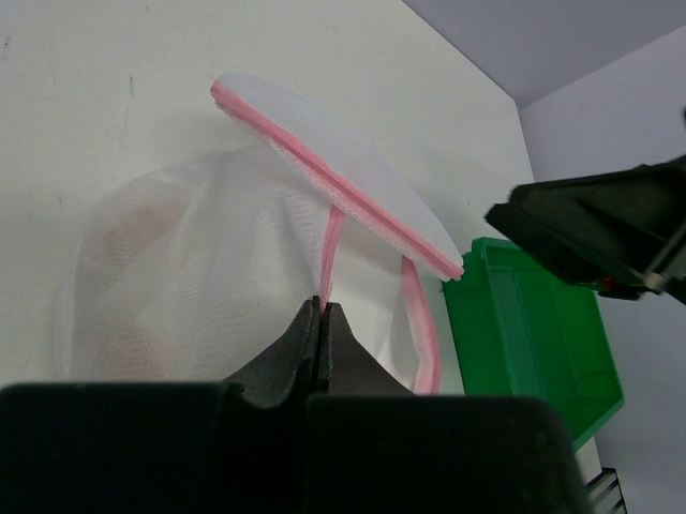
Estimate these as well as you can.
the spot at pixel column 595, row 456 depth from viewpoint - 66.9 cm.
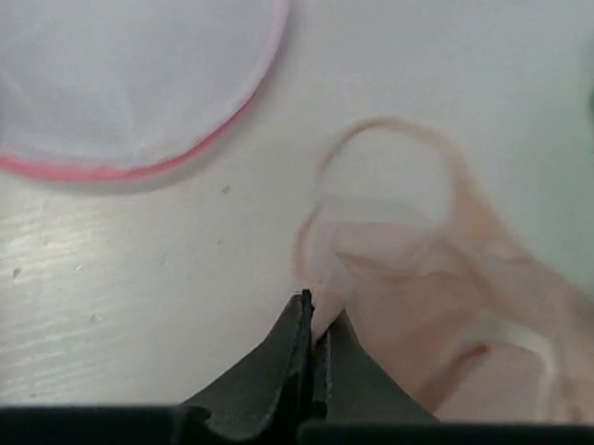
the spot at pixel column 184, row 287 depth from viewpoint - 24.0 cm.
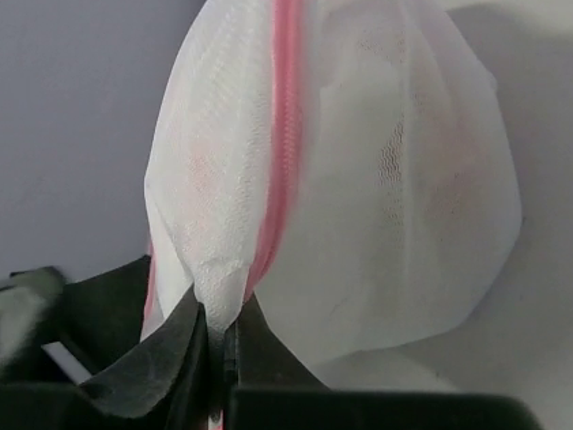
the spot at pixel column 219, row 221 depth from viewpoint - 11.9 cm.
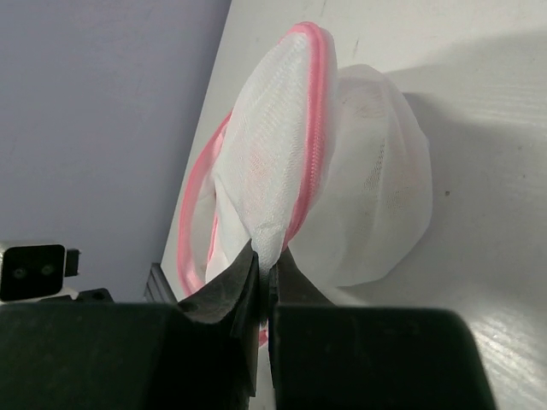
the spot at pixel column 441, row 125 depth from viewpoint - 20.8 cm.
